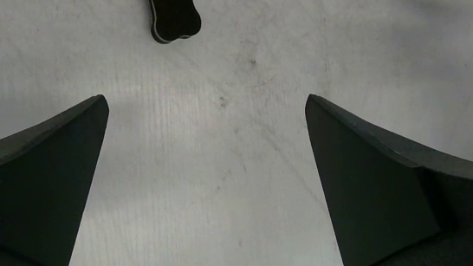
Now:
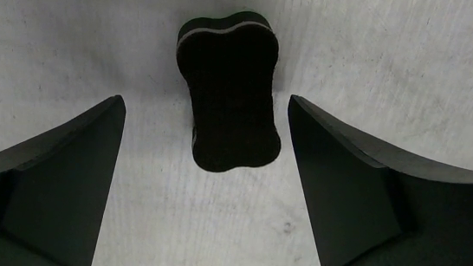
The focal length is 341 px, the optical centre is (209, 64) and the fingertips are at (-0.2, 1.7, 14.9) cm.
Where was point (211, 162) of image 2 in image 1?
[166, 32]
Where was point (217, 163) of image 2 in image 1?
[169, 33]
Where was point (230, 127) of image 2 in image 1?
[173, 9]
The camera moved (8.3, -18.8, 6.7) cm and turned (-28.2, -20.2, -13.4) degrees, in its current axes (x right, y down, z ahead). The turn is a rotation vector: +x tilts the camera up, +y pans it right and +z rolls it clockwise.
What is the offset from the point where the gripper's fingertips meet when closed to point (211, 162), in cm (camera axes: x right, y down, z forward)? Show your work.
In image 1: (166, 32)
Lens distortion: small
Without the rotation = (166, 32) rotated by (28.2, 20.2, 13.4) degrees = (327, -162)
Disparity in y = -162 - 162 = -324 px
Pixels from centre = -162 - 64 = -226 px
Depth = (focal length * move down - pixels from centre * move ahead) / disparity = (341 * (-18.8) - (-226) * 6.7) / (-324) = (-6410.8 - (-1514.2)) / (-324) = -4896.6 / (-324) = 15.1 cm
Right of the camera = (x - centre x) * depth / focal length = (211 - 209) * 15.1 / 341 = 0.1 cm
Down from the camera = (y - centre y) * depth / focal length = (162 - 64) * 15.1 / 341 = 4.3 cm
From the fingertips = (right, down, depth) - fingertips = (0.1, 4.3, 15.1) - (-0.2, 1.7, 14.9) = (0.3, 2.6, 0.2) cm
Between the fingers? maybe
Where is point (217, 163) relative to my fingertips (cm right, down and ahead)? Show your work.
In image 1: (169, 33)
Lens distortion: small
Without the rotation = (169, 33) rotated by (28.2, 20.2, 13.4) degrees = (331, -160)
Disparity in y = -160 - 163 = -323 px
Pixels from centre = -160 - 64 = -224 px
Depth = (focal length * move down - pixels from centre * move ahead) / disparity = (341 * (-18.8) - (-224) * 6.7) / (-323) = (-6410.8 - (-1500.8)) / (-323) = -4910 / (-323) = 15.2 cm
Right of the camera = (x - centre x) * depth / focal length = (217 - 209) * 15.2 / 341 = 0.4 cm
Down from the camera = (y - centre y) * depth / focal length = (163 - 64) * 15.2 / 341 = 4.4 cm
From the fingertips = (right, down, depth) - fingertips = (0.4, 4.4, 15.2) - (-0.2, 1.7, 14.9) = (0.6, 2.7, 0.3) cm
Between the fingers? no
